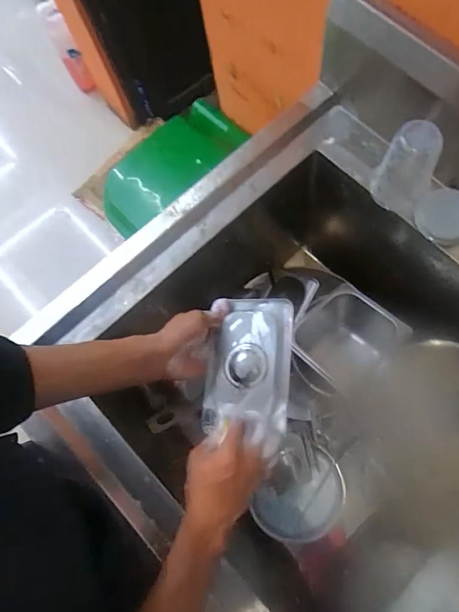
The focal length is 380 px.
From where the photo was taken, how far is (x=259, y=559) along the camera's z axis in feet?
1.994

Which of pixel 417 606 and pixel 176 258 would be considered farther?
pixel 176 258

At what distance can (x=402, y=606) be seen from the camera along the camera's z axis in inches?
15.15

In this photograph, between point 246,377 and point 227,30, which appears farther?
point 227,30

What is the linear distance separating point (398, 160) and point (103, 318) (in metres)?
0.480

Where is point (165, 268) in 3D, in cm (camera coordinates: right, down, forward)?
(-9.1, -5.2, 58.6)

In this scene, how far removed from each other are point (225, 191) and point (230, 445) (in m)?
0.396

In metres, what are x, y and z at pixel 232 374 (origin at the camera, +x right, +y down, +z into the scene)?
(0.006, 0.088, 0.476)

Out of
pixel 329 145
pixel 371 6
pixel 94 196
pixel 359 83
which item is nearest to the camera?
pixel 371 6

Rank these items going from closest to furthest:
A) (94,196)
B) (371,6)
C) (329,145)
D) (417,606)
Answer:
(417,606)
(371,6)
(329,145)
(94,196)

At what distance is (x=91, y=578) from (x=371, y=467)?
0.504 m

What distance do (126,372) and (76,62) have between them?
189.9 centimetres

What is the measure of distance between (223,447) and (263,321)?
6.52 inches

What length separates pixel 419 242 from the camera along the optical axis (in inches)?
28.00

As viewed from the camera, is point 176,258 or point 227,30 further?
point 227,30

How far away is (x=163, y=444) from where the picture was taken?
0.651 metres

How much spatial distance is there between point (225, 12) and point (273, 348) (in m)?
0.643

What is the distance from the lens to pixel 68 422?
510 mm

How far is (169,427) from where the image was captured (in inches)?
26.20

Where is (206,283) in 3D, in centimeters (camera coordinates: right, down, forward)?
(-4.7, -4.4, 85.4)

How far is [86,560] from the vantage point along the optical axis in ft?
1.184

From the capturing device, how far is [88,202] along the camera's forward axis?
181.4 cm

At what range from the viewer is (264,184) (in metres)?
0.620
